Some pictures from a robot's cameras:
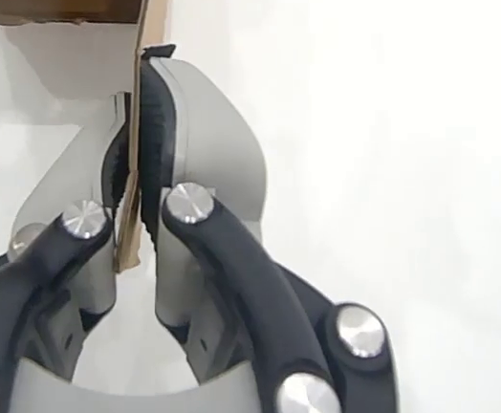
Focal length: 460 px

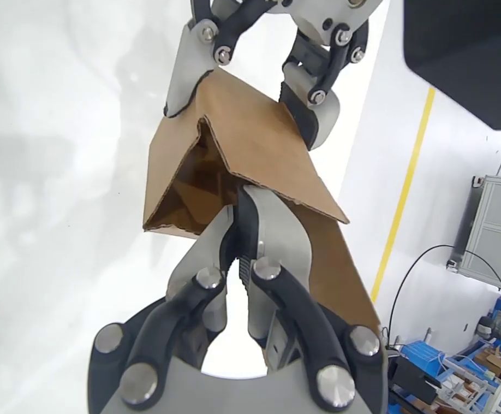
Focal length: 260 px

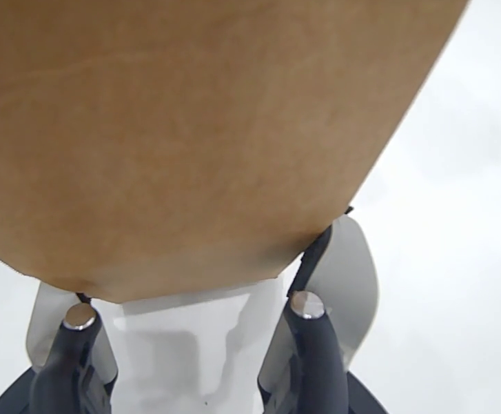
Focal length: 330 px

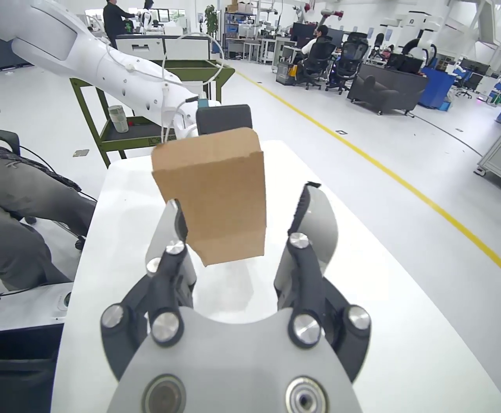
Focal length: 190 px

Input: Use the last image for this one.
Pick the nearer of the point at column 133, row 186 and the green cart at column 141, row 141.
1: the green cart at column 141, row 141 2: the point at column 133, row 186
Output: 2
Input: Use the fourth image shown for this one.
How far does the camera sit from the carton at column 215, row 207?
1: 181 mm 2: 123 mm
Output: 1
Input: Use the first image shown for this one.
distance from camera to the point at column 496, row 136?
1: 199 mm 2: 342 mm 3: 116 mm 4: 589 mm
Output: 1
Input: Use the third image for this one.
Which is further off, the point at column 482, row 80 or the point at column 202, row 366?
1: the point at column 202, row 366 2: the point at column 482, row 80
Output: 2
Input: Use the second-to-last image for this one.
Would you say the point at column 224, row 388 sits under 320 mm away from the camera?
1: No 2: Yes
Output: 2
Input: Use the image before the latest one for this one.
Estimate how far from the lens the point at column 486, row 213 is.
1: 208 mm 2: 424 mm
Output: 1
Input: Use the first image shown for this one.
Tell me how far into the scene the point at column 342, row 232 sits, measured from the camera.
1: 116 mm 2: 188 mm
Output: 2
